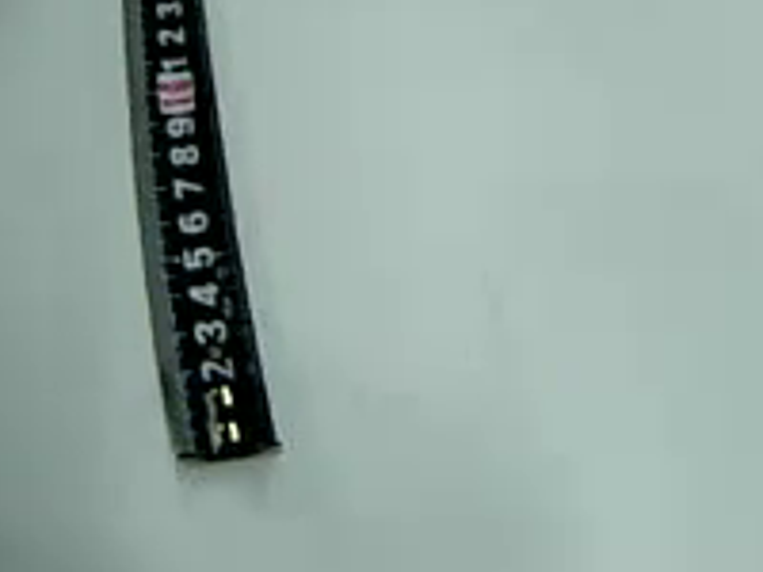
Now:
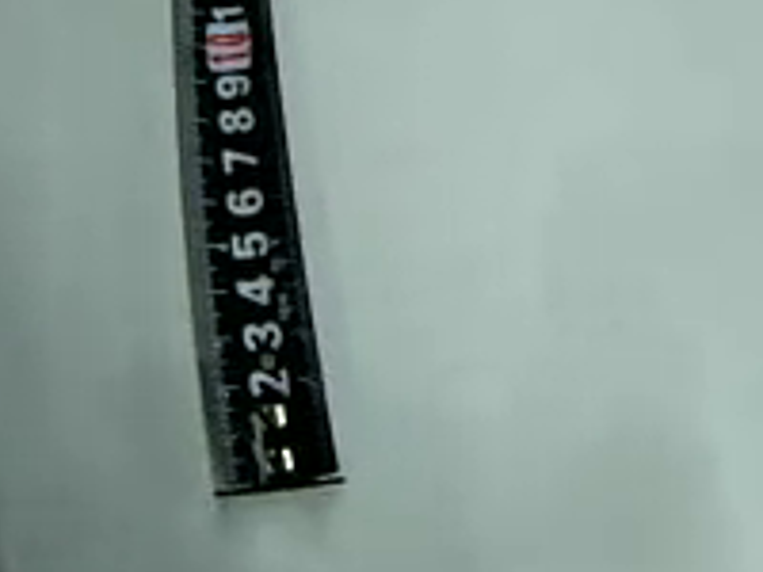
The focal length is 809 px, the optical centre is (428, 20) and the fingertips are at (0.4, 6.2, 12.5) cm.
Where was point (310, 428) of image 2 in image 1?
[252, 407]
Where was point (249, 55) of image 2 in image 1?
[194, 99]
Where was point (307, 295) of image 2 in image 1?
[247, 298]
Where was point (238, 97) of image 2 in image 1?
[185, 135]
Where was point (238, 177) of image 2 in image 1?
[187, 202]
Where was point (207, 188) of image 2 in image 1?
[161, 211]
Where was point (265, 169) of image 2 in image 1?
[209, 196]
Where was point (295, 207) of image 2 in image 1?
[236, 227]
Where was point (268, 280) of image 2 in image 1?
[214, 286]
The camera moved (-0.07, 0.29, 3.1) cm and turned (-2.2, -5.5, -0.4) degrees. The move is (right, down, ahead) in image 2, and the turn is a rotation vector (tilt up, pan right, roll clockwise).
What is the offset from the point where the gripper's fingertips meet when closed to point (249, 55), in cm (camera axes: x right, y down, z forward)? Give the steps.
Same point in image 1: (194, 99)
Lens distortion: too large to triangulate
Depth by eye ≈ 18.9 cm
Right of the camera = (x − centre x) × depth ÷ focal length = (249 − 428) × 18.9 ÷ 809 = -4.2 cm
Down from the camera = (y − centre y) × depth ÷ focal length = (55 − 20) × 18.9 ÷ 809 = 0.8 cm
Offset = (right, down, depth) − fingertips = (-4.2, 0.8, 18.9) − (0.4, 6.2, 12.5) = (-4.6, -5.4, 6.4) cm
Would the fingertips close on that exact spot? no
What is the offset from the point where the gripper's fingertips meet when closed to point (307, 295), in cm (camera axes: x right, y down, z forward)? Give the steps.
Same point in image 1: (247, 298)
Lens distortion: too large to triangulate
Depth by eye ≈ 16.1 cm
Right of the camera ≈ -2.5 cm
Down from the camera ≈ 5.8 cm
Offset = (right, down, depth) − fingertips = (-2.5, 5.8, 16.1) − (0.4, 6.2, 12.5) = (-2.9, -0.4, 3.6) cm
Would the fingertips close on that exact spot? no
